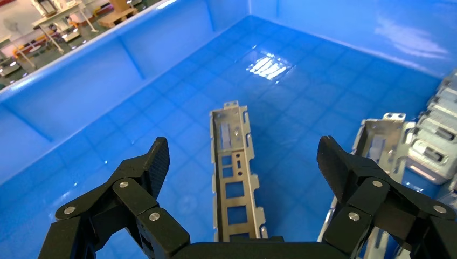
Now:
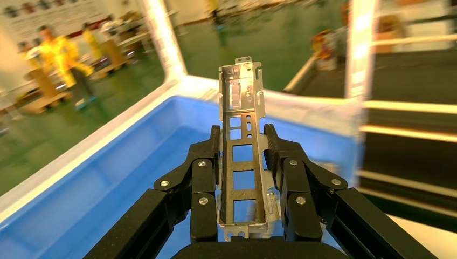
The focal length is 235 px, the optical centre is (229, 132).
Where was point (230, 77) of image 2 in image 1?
moved
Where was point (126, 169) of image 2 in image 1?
[169, 62]
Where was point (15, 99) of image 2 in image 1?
[91, 12]
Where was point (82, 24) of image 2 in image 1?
out of view
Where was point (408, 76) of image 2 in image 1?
out of view
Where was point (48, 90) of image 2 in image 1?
[117, 4]
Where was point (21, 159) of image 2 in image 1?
hidden
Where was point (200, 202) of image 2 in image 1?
on the gripper
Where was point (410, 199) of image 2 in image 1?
out of view
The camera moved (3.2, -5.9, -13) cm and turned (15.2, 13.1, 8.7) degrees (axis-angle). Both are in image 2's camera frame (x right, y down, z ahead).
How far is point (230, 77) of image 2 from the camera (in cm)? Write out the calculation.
Same point in image 1: it moved, so can't triangulate
Depth by eye ≈ 19.4 cm
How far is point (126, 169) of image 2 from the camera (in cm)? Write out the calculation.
Same point in image 1: (169, 62)
Lens distortion: small
Without the rotation = (169, 62) rotated by (-15.2, -13.1, -8.7) degrees = (105, 137)
Disparity in y = 137 − 169 = -32 px
Pixels from centre = 137 − 132 = 5 px
Depth = (focal length × move down − pixels from centre × move ahead) / disparity = (235 × (-5.9) − 5 × (-13)) / (-32) = (-1386.5 − (-65)) / (-32) = -1321.5 / (-32) = 41.3 cm
